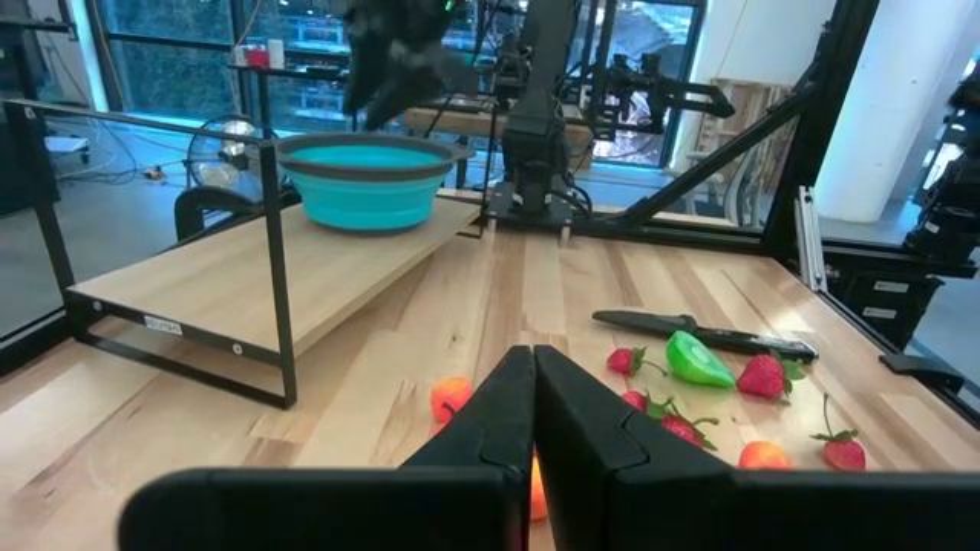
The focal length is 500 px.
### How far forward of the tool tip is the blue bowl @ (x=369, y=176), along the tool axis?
Close to 0.388 meters.

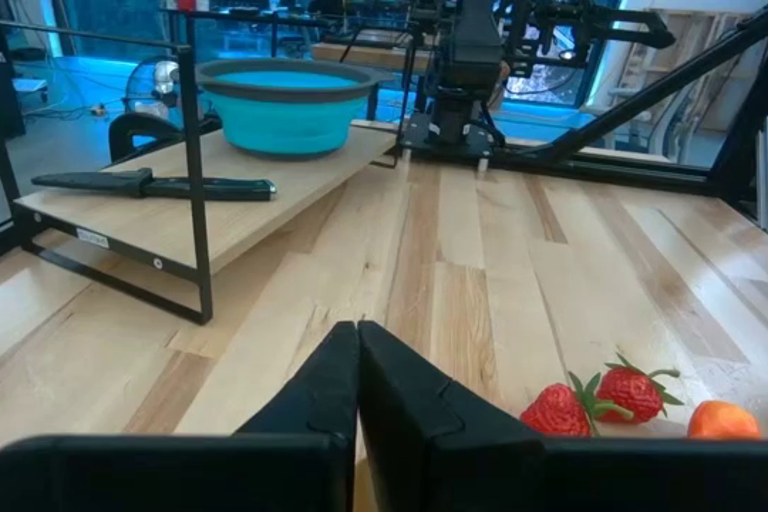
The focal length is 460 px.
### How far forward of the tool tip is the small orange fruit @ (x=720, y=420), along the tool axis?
Close to 0.104 meters.

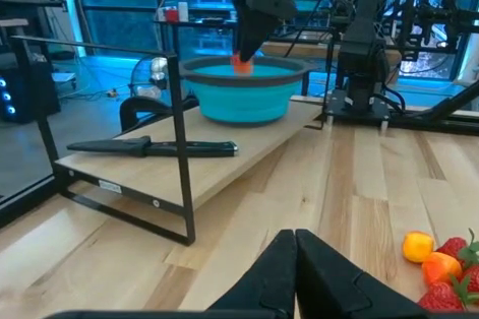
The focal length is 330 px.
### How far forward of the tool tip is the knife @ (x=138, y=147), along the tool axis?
Close to 0.290 meters.

